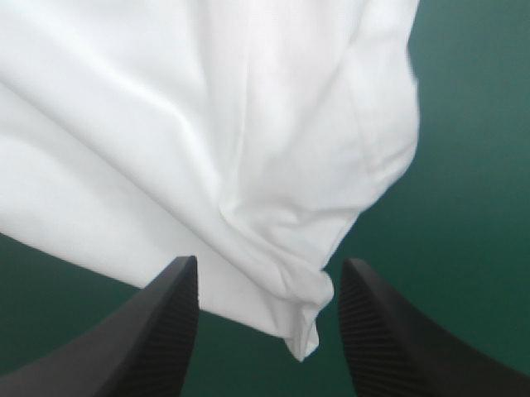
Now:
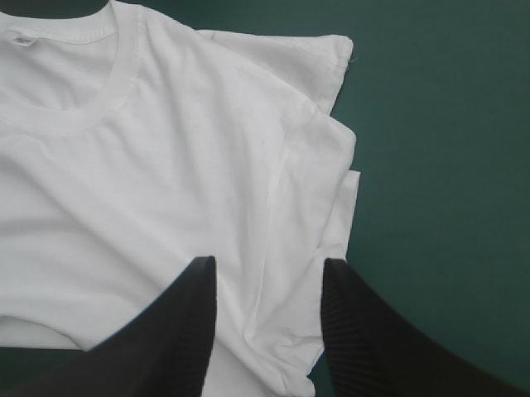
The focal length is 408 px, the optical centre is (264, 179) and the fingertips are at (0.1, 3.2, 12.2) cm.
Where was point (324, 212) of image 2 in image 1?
out of view
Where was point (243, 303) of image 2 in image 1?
[214, 152]
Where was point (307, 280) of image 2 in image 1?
[325, 110]
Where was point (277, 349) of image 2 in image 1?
[274, 230]
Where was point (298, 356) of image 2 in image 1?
[307, 240]
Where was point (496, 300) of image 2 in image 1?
out of view
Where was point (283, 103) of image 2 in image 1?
out of view
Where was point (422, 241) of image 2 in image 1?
out of view
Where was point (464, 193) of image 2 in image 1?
out of view
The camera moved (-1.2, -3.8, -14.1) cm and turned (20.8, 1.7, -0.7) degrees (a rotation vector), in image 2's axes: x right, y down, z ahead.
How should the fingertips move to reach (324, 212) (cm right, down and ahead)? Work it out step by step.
Match in image 1: out of view, so can't triangulate
Estimated depth ≈ 32.1 cm
Right of the camera = (x − centre x) × depth / focal length = (324 − 264) × 32.1 / 408 = 4.7 cm
Down from the camera = (y − centre y) × depth / focal length = (212 − 179) × 32.1 / 408 = 2.6 cm
From the fingertips = (right, down, depth) − fingertips = (4.7, 2.6, 32.1) − (0.1, 3.2, 12.2) = (4.6, -0.6, 19.9) cm
If I closed now, would that point be between the fingertips? no
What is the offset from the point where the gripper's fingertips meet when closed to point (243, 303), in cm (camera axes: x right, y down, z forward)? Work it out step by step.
Match in image 1: (214, 152)
Lens distortion: small
Corrected for the turn = (214, 152) rotated by (-20.8, -1.7, 0.7) degrees = (198, 303)
Shift in x = 198 − 243 = -45 px
Pixels from centre = 198 − 264 = -66 px
Depth = (focal length × move right − pixels from centre × move ahead) / shift = (408 × (-1.2) − (-66) × (-14.1)) / (-45) = (-489.6 − 930.6) / (-45) = -1420.2 / (-45) = 31.6 cm
Right of the camera = (x − centre x) × depth / focal length = (243 − 264) × 31.6 / 408 = -1.6 cm
Down from the camera = (y − centre y) × depth / focal length = (303 − 179) × 31.6 / 408 = 9.6 cm
From the fingertips = (right, down, depth) − fingertips = (-1.6, 9.6, 31.6) − (0.1, 3.2, 12.2) = (-1.7, 6.4, 19.4) cm
If I closed now, would that point be between the fingertips? no
